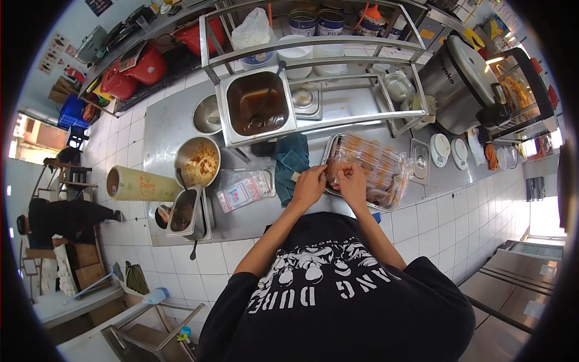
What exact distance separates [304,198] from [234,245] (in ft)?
4.18

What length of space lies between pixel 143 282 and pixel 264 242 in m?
2.22

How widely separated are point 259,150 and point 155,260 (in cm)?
179.8

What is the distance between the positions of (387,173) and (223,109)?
0.53 meters

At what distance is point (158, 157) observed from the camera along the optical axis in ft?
2.20

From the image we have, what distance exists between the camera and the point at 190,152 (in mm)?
632

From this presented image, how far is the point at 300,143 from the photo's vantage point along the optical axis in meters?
0.62

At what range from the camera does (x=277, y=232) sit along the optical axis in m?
0.43

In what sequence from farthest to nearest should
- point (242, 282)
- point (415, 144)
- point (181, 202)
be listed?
1. point (415, 144)
2. point (181, 202)
3. point (242, 282)

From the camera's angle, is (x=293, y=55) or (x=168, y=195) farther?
(x=168, y=195)

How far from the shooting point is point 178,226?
522 millimetres

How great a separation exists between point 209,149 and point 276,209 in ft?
1.12

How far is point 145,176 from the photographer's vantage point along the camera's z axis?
0.45 metres

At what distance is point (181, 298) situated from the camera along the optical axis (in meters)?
1.41

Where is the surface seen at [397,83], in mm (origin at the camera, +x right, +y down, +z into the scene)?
(475, -447, 616)

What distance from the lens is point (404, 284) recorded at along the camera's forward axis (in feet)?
0.66

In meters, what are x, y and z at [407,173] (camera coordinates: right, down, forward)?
(0.400, -0.041, 0.531)

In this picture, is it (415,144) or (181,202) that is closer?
(181,202)

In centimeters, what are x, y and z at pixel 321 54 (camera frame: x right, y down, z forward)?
(13.1, -51.7, 59.0)

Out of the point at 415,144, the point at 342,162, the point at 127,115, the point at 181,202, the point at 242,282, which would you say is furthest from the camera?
the point at 127,115

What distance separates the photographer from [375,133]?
68.7 cm

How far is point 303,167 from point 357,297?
43.3 cm
